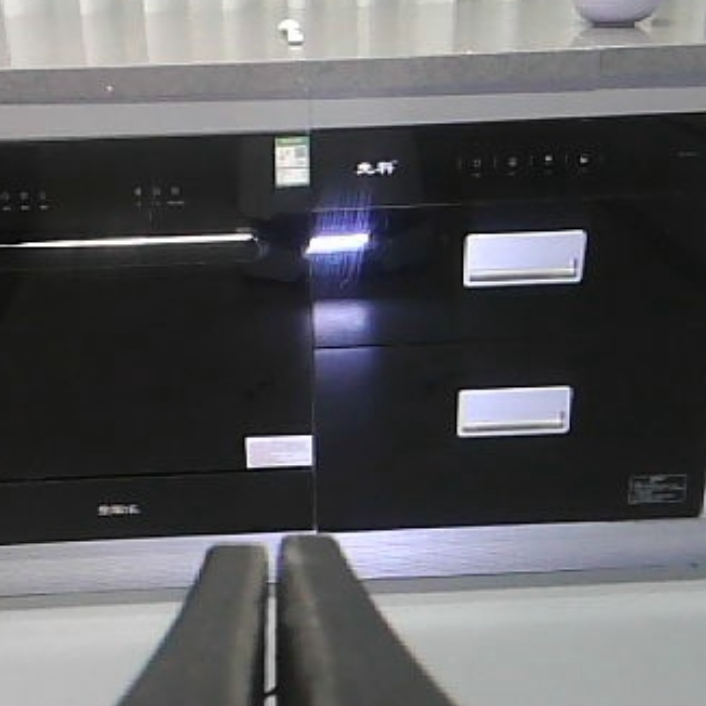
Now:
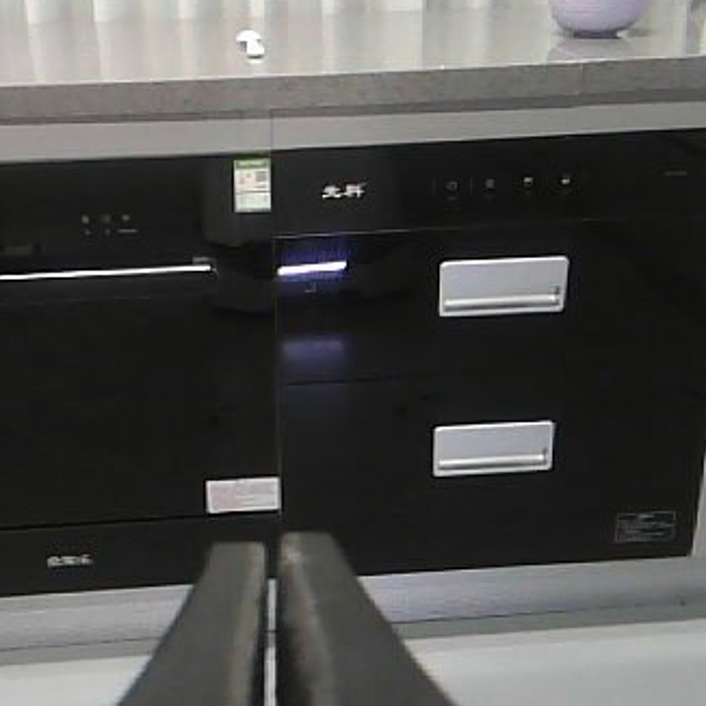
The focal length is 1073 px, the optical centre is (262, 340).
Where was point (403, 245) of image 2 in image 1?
[428, 219]
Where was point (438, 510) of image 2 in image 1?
[462, 469]
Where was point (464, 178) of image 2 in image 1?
[488, 157]
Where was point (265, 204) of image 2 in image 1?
[303, 179]
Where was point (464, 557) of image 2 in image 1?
[485, 515]
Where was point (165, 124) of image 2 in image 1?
[213, 104]
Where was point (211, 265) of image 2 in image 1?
[253, 235]
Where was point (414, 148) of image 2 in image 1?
[442, 128]
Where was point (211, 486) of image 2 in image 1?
[249, 442]
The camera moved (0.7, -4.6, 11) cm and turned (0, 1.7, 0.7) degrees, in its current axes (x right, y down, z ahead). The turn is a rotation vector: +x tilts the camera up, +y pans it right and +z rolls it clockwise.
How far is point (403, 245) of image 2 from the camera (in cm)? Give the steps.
Match in image 1: (428, 219)
Lens distortion: small
Without the rotation = (428, 219) rotated by (0, -1.7, -0.7) degrees = (394, 218)
Parallax in y = 218 − 245 = -27 px
Pixels from centre = 218 − 340 = -122 px
Depth = (focal length × move down − pixels from centre × move ahead) ÷ parallax = (1073 × (-4.6) − (-122) × 11) ÷ (-27) = (-4935.8 − (-1342)) ÷ (-27) = -3593.8 ÷ (-27) = 133.1 cm
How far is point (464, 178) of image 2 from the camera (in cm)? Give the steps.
Match in image 1: (488, 157)
Lens distortion: small
Without the rotation = (488, 157) rotated by (0, -1.7, -0.7) degrees = (453, 156)
Parallax in y = 156 − 178 = -22 px
Pixels from centre = 156 − 340 = -184 px
Depth = (focal length × move down − pixels from centre × move ahead) ÷ parallax = (1073 × (-4.6) − (-184) × 11) ÷ (-22) = (-4935.8 − (-2024)) ÷ (-22) = -2911.8 ÷ (-22) = 132.4 cm
